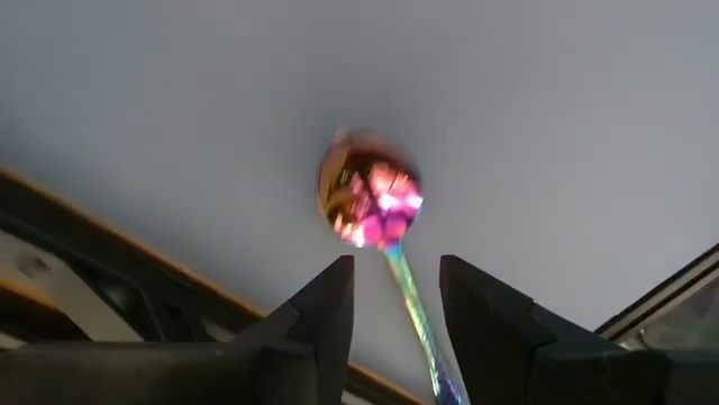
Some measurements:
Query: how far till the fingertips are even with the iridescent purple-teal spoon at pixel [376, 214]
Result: 5.9 centimeters.
